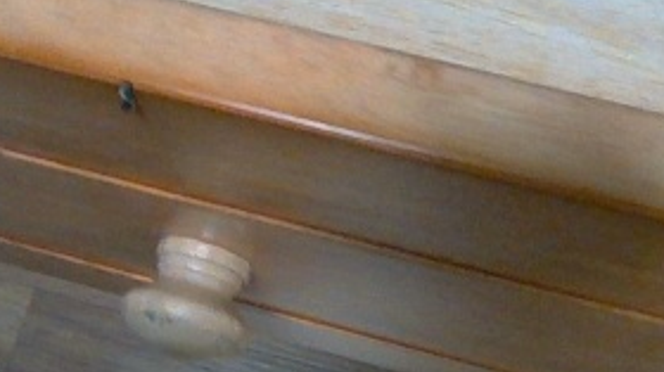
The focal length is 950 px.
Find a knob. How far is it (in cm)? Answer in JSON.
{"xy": [186, 292], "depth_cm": 16.6}
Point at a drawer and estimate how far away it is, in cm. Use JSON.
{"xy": [527, 131], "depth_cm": 11.4}
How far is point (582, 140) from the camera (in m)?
0.114
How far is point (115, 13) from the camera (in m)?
0.122
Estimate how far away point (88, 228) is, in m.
0.187
